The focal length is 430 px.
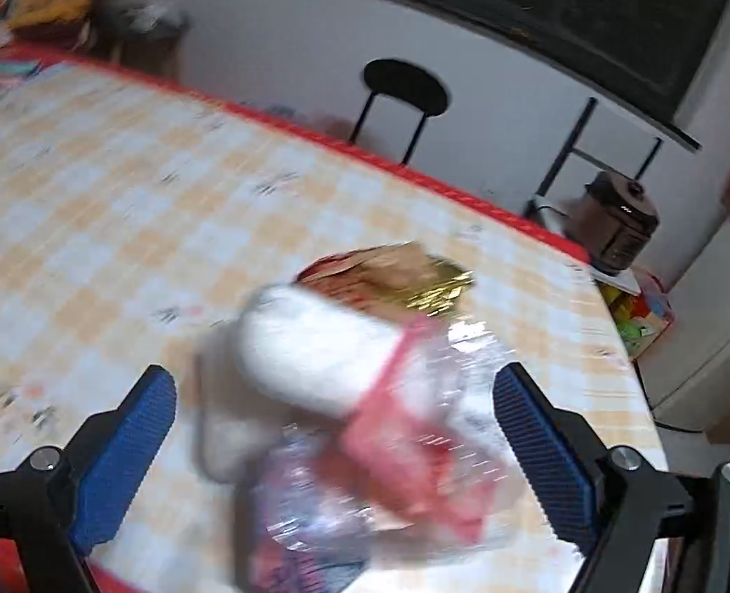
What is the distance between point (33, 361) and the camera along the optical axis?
279mm

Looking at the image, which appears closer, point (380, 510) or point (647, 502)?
point (647, 502)

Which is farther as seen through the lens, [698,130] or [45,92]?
[698,130]

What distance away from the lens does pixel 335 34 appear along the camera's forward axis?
1187mm

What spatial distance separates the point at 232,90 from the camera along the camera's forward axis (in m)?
1.338

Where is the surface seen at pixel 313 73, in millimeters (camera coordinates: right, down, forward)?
(-164, -734, 1287)

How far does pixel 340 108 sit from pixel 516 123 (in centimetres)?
61.2

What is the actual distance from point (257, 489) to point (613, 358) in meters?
0.451

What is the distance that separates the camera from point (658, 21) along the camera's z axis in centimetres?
108.9

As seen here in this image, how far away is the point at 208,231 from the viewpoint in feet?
1.461

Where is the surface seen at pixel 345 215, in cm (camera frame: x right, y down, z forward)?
(-2.4, -10.2, 53.8)

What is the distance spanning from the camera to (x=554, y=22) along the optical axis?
1.171 m

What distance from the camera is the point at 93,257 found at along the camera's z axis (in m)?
0.370

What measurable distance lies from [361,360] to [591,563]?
0.756 ft

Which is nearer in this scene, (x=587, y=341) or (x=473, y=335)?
(x=473, y=335)

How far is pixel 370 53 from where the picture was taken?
1226mm

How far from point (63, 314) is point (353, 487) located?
28.7 centimetres

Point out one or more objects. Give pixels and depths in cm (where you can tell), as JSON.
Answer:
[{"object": "counter", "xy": [70, 226], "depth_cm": 38.2}, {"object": "clear printed packet", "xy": [295, 542]}, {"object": "gold-and-red wrapper", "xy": [400, 278], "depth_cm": 39.8}, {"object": "white wad", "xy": [316, 352], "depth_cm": 26.7}, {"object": "pink-trimmed clear bag", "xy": [428, 429]}]
